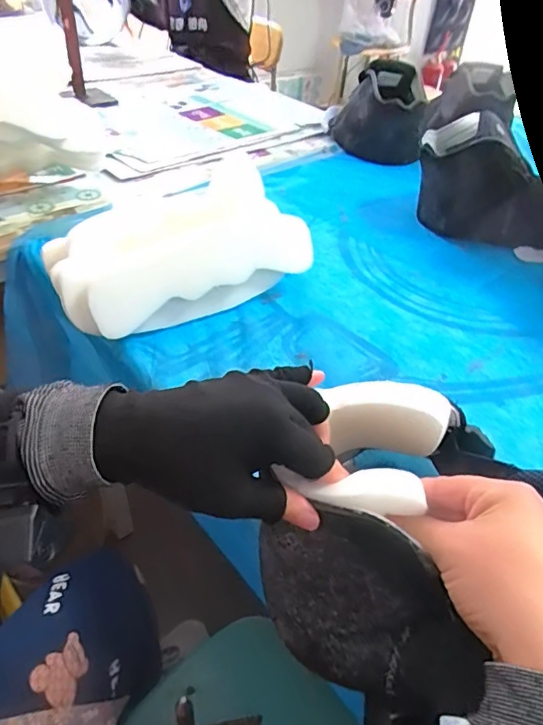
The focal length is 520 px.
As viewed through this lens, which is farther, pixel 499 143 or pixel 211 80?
pixel 211 80

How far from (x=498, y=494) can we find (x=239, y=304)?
1.409 feet

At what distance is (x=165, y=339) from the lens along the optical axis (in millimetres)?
593

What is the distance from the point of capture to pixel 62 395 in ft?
0.958

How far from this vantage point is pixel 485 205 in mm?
781

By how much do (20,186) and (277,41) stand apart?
181.9cm

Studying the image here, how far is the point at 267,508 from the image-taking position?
29.9cm

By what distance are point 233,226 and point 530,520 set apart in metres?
0.466

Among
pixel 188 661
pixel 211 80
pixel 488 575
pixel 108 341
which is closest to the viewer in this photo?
pixel 488 575

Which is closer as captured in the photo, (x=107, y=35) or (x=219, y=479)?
(x=219, y=479)

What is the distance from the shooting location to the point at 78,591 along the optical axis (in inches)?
22.87

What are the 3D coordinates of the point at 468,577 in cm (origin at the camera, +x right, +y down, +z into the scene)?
(9.5, 10.3, 25.0)

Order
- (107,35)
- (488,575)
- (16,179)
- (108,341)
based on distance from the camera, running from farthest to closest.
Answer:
(107,35), (16,179), (108,341), (488,575)

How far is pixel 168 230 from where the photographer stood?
573mm

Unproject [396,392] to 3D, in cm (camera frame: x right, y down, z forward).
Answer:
(8.3, 2.0, 34.4)

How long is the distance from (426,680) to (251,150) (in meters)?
0.973

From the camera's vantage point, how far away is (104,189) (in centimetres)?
93.2

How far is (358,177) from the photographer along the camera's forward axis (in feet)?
3.276

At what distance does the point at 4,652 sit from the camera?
509mm

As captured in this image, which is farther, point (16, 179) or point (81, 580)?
point (16, 179)

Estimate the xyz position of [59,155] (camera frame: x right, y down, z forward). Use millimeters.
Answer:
(-335, -326, 821)

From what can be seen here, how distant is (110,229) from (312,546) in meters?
0.404

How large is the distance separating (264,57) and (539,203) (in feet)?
6.450
